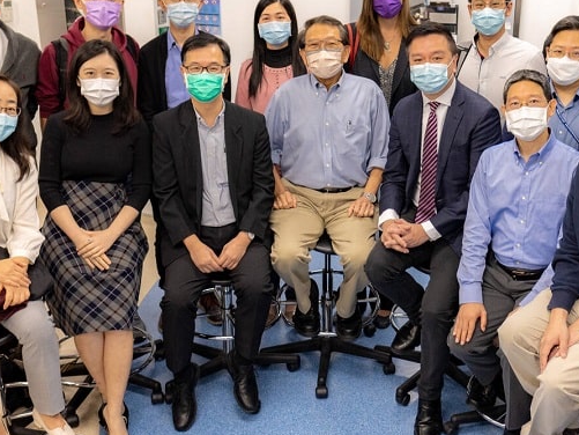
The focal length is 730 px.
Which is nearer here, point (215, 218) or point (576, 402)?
point (576, 402)

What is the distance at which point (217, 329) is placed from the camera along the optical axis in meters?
3.99

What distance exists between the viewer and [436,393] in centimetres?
309

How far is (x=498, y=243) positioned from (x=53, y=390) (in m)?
1.83

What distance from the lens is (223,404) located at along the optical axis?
3365mm

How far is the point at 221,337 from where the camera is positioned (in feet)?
11.4

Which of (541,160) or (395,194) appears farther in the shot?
(395,194)

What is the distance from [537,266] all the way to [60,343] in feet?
7.74

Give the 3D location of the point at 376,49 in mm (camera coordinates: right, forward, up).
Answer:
(436, 3630, 843)

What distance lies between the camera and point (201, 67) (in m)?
3.16

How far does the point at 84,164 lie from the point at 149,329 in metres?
1.17

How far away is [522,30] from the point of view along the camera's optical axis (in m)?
4.41

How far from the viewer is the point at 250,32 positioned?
5124 mm

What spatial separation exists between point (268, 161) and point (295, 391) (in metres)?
1.07

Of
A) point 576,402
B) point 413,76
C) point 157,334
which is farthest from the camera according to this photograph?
point 157,334

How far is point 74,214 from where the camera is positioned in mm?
3200

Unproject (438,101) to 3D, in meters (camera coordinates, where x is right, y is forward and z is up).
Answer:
(0.66, 3.19, 0.51)

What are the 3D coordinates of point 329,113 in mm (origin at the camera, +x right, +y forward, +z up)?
(193, 3430, 487)

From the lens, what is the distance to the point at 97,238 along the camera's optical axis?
3123mm

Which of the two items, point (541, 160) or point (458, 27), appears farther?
point (458, 27)

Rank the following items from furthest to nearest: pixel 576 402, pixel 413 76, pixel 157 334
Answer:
pixel 157 334
pixel 413 76
pixel 576 402

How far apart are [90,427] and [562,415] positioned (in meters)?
1.96

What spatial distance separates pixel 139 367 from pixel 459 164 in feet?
5.91
